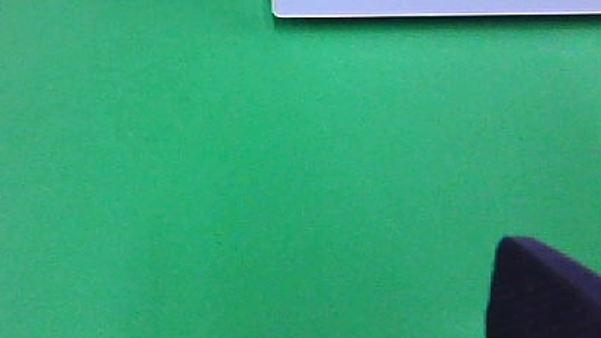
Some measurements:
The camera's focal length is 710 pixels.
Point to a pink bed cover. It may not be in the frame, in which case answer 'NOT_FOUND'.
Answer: NOT_FOUND
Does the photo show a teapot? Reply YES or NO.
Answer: NO
Point to the green cover. It may not be in the frame, in which case answer 'NOT_FOUND'.
Answer: (109, 151)
